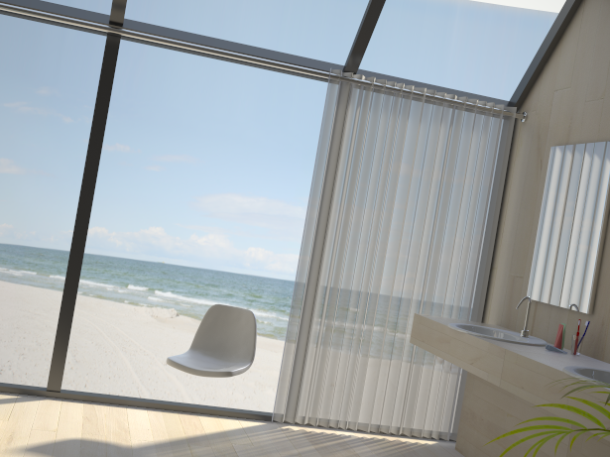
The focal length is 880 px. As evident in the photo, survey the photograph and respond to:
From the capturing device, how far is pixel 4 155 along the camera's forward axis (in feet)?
47.2

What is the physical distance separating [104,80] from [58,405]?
5.90ft

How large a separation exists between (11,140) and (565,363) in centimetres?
1232

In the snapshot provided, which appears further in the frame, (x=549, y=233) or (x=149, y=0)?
(x=149, y=0)

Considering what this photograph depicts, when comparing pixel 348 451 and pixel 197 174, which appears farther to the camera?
pixel 197 174

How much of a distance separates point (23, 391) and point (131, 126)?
10565 mm

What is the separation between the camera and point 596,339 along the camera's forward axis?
4.25 meters

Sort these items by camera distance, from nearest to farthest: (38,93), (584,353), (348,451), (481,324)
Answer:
(584,353), (348,451), (481,324), (38,93)

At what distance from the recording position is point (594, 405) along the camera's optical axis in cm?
168

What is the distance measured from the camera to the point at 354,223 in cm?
518

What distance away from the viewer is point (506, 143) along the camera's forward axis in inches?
210

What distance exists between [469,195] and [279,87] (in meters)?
10.4

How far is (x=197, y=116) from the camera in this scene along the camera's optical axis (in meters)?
15.2

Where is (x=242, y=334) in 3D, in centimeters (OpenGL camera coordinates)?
(-34, -58, -478)

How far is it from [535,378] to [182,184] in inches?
472

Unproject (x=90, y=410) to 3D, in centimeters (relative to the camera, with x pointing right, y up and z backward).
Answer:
(-116, -98, -477)

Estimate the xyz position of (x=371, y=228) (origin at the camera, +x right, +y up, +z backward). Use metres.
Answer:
(0.39, 0.00, -5.17)

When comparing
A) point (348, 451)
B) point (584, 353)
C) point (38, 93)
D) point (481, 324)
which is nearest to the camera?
point (584, 353)

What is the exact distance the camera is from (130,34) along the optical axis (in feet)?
15.7

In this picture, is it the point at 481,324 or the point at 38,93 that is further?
the point at 38,93

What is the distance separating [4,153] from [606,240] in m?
12.0

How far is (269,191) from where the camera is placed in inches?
605

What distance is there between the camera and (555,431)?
5.76ft
